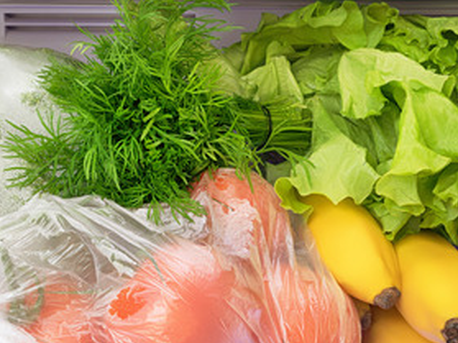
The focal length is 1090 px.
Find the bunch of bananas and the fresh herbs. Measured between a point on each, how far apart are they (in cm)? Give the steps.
Bunch of bananas: pixel (411, 314), depth ≈ 47.2 cm
Fresh herbs: pixel (148, 112), depth ≈ 46.1 cm
Gap in the image plane ≈ 14.1 cm
Depth gap = 47.2 - 46.1 = 1.1 cm
Straight-line distance = sqrt(gap in the image plane^2 + depth gap^2) = sqrt(14.1^2 + 1.1^2) = 14.1 cm
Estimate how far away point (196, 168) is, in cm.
47.5
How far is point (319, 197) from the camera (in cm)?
48.9
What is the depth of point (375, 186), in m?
0.484
